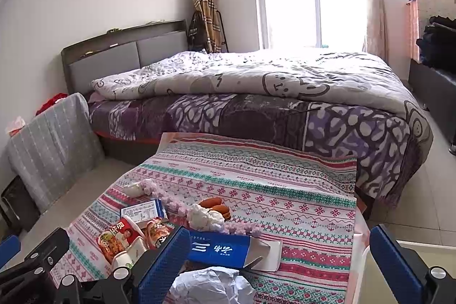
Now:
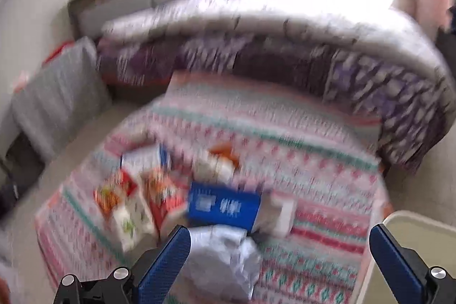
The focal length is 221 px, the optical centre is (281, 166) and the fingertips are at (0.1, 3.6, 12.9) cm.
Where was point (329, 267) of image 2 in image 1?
[317, 295]
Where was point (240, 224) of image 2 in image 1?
[232, 265]
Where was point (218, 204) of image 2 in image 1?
[212, 247]
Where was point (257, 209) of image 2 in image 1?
[247, 248]
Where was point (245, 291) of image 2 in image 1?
out of view
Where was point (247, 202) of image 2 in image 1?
[238, 245]
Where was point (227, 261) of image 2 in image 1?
[222, 292]
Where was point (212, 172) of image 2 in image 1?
[205, 221]
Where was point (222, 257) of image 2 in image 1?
[218, 288]
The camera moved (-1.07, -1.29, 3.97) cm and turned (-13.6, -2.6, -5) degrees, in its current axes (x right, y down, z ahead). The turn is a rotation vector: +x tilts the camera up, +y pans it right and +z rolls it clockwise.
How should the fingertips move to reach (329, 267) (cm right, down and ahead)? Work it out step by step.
Match in image 1: (317, 295)
Lens distortion: too large to triangulate
Depth by eye ≈ 24.7 cm
Right of the camera ≈ 5.9 cm
Down from the camera ≈ 12.4 cm
Offset = (right, down, depth) - fingertips = (5.9, 12.4, 24.7) - (0.1, 3.6, 12.9) = (5.8, 8.8, 11.8) cm
Would the fingertips close on that exact spot? no
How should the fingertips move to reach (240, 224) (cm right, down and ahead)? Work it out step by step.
Match in image 1: (232, 265)
Lens distortion: too large to triangulate
Depth by eye ≈ 25.6 cm
Right of the camera ≈ -4.9 cm
Down from the camera ≈ 7.0 cm
Offset = (right, down, depth) - fingertips = (-4.9, 7.0, 25.6) - (0.1, 3.6, 12.9) = (-5.0, 3.4, 12.7) cm
Would the fingertips close on that exact spot? no
